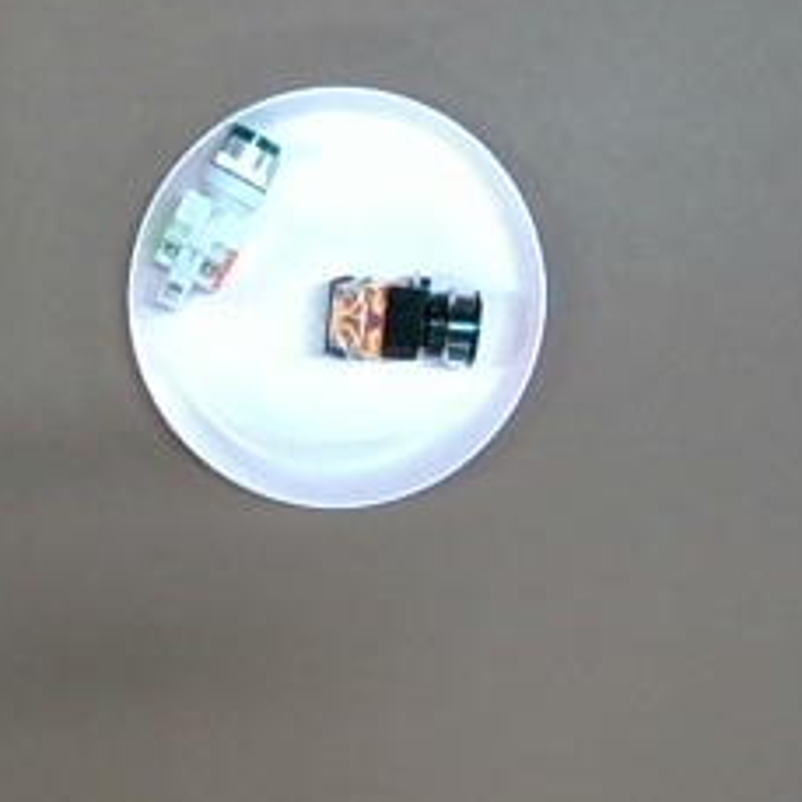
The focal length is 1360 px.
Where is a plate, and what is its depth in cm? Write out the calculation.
Location: (386, 190)
Edge pixels: (336, 89), (336, 506)
Span in pixels = 506 − 89 = 417 px
Real span ≈ 18.4 cm
Distance = focal length × real span ÷ span in pixels = 1360 × 18.4 ÷ 417 = 60.0 cm
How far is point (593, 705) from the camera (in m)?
0.648
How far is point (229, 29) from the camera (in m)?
0.595
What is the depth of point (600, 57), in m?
0.591
